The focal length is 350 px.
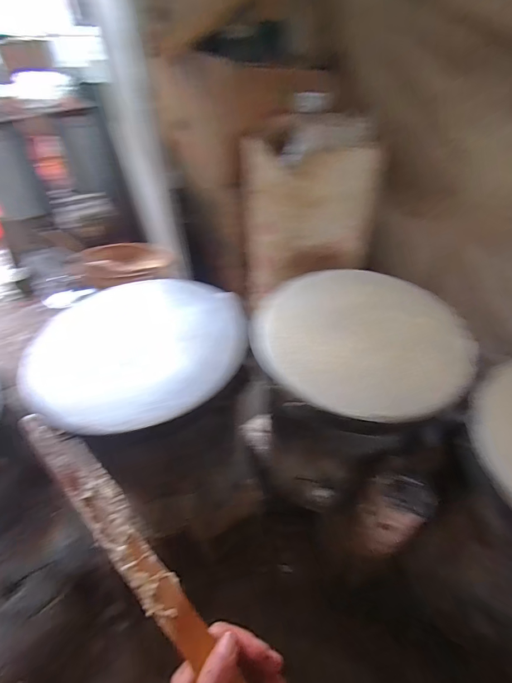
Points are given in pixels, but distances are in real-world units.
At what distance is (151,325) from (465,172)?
791mm

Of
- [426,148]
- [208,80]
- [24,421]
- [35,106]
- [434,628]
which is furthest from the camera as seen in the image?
[35,106]

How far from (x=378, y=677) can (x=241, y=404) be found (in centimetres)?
73.2

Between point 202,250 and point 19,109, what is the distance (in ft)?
4.283

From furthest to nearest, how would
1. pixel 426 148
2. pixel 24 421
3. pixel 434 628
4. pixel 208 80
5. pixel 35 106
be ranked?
pixel 35 106, pixel 208 80, pixel 426 148, pixel 434 628, pixel 24 421

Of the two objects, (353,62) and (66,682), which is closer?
(353,62)

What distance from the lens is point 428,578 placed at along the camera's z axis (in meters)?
0.778

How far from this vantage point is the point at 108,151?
1.845 m

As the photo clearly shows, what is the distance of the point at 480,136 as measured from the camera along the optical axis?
29.59 inches

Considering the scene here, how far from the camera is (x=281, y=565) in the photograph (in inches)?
41.86

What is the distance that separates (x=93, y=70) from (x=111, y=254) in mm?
1012

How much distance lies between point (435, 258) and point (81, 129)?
5.934 ft

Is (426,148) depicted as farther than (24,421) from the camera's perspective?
Yes

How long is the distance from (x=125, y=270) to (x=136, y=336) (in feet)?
2.685

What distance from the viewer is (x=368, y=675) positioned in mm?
836

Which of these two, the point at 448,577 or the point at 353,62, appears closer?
the point at 448,577

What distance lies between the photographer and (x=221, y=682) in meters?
0.269

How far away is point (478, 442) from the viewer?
510 millimetres

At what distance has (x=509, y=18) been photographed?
2.004ft

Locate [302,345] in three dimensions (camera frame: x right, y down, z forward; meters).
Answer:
(0.088, 0.007, 0.659)

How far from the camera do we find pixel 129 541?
321 mm

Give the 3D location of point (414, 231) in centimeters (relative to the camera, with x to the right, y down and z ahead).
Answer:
(43.2, -30.0, 95.2)

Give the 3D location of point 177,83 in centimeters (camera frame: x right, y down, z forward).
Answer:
(-23.3, -76.1, 103.3)
